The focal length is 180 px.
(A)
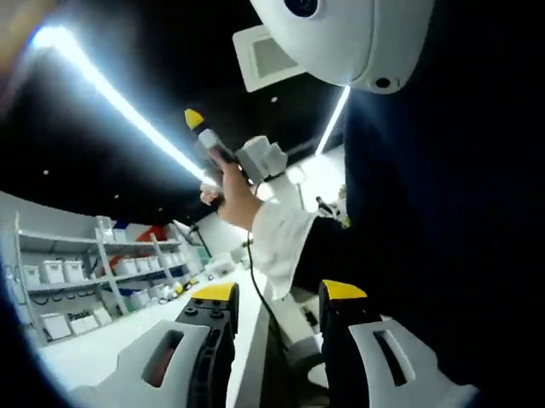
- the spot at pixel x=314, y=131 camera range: 4.43 meters
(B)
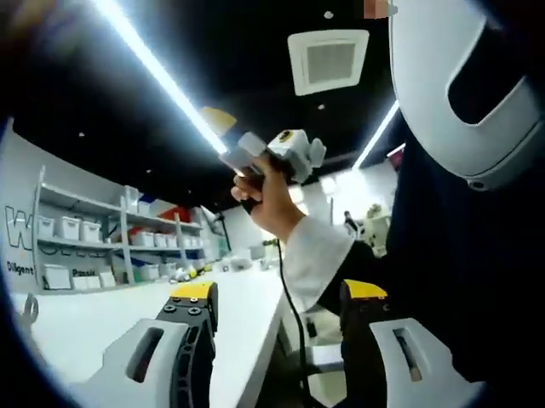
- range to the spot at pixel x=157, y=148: 2.49 meters
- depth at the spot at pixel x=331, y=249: 0.20 meters
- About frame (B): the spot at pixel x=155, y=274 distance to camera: 2.40 meters
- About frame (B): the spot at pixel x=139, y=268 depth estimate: 2.31 meters
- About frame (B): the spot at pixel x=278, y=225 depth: 0.27 meters
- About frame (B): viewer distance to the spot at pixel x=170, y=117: 2.05 meters
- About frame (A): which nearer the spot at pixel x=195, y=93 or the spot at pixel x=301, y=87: The spot at pixel x=195, y=93
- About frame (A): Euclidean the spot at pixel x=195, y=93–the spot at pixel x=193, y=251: 4.65 meters
